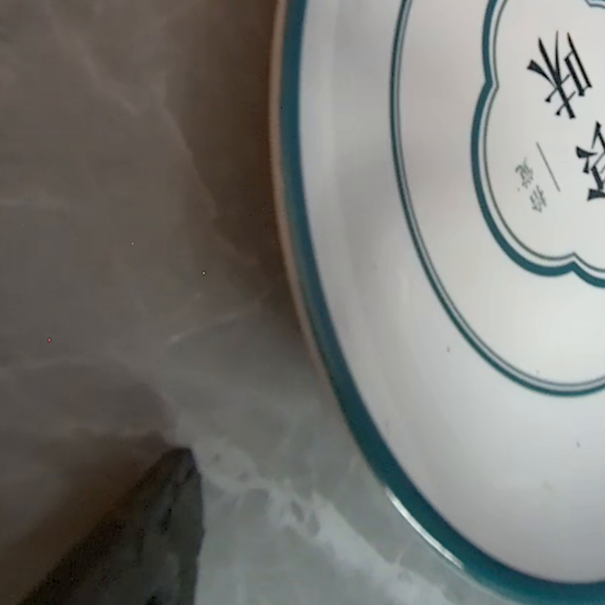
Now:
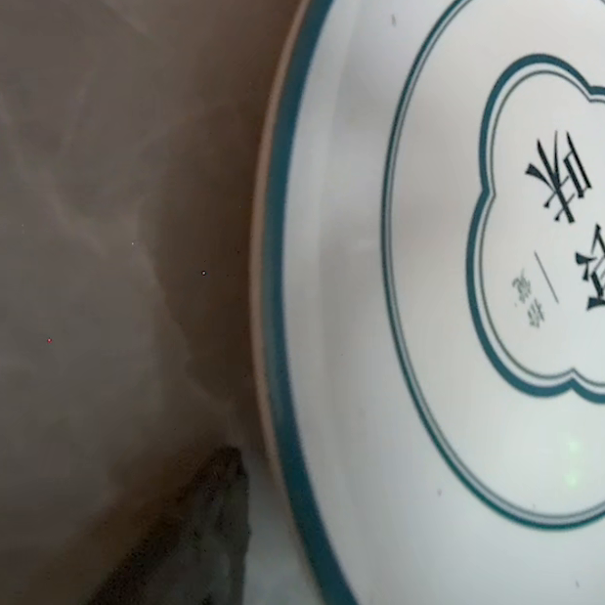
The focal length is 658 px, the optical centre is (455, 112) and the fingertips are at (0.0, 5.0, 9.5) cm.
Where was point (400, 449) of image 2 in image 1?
[413, 309]
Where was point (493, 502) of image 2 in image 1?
[500, 365]
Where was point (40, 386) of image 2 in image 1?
[84, 227]
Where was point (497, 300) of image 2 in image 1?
[501, 184]
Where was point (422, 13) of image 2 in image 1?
out of view
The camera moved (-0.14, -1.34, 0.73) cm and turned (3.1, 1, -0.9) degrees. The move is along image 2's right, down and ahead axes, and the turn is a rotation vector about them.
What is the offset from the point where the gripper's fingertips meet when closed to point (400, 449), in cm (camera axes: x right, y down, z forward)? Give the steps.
Match in image 1: (413, 309)
Lens distortion: small
Corrected for the turn = (413, 309) rotated by (-3.1, -1, 0.9) degrees = (397, 348)
Disparity in y = 348 − 449 = -101 px
Pixels from centre = 348 − 112 = 236 px
Depth = (focal length × move down − pixels from centre × move ahead) / disparity = (658 × (-1.34) − 236 × 0.73) / (-101) = (-881.72 − 172.28) / (-101) = -1054 / (-101) = 10.4 cm
Right of the camera ≈ -0.9 cm
Down from the camera ≈ 5.0 cm
From the fingertips = (right, down, depth) − fingertips = (-0.9, 5.0, 10.4) − (0.0, 5.0, 9.5) = (-0.9, 0.0, 0.9) cm
Would closing now pinch that exact spot? maybe
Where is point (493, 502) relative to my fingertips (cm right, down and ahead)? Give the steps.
Match in image 1: (500, 365)
Lens distortion: small
Corrected for the turn = (500, 365) rotated by (-3.1, -1, 0.9) degrees = (485, 407)
Disparity in y = 407 − 502 = -95 px
Pixels from centre = 407 − 112 = 295 px
Depth = (focal length × move down − pixels from centre × move ahead) / disparity = (658 × (-1.34) − 295 × 0.73) / (-95) = (-881.72 − 215.35) / (-95) = -1097.07 / (-95) = 11.5 cm
Right of the camera ≈ 0.7 cm
Down from the camera ≈ 6.4 cm
From the fingertips = (right, down, depth) − fingertips = (0.7, 6.4, 11.5) − (0.0, 5.0, 9.5) = (0.7, 1.4, 2.0) cm
Would closing now pinch that exact spot? no
